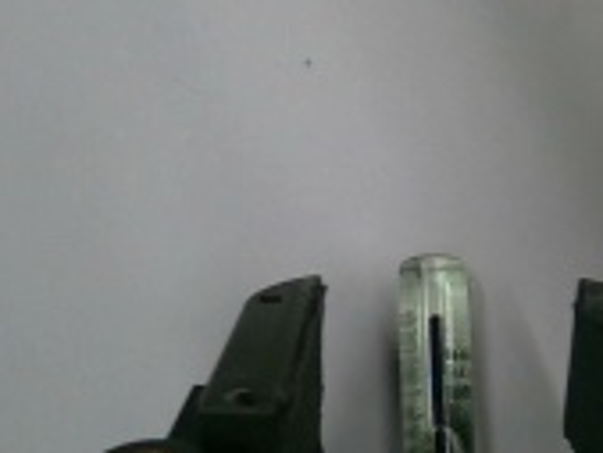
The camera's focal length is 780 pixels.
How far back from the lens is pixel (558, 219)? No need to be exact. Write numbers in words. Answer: One hundred twenty-two millimetres
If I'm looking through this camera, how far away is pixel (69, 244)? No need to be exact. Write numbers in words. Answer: One hundred thirty millimetres
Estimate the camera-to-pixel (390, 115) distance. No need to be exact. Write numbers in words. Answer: One hundred thirty-two millimetres
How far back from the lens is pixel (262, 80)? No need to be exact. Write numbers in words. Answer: One hundred thirty-six millimetres
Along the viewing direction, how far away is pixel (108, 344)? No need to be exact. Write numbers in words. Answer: One hundred twenty-three millimetres
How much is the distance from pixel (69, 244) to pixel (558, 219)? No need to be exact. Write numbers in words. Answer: Seventy-nine millimetres
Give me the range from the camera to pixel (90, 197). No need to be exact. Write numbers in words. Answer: One hundred thirty-two millimetres
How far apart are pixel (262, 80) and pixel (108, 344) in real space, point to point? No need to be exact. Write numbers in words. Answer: Fifty-one millimetres
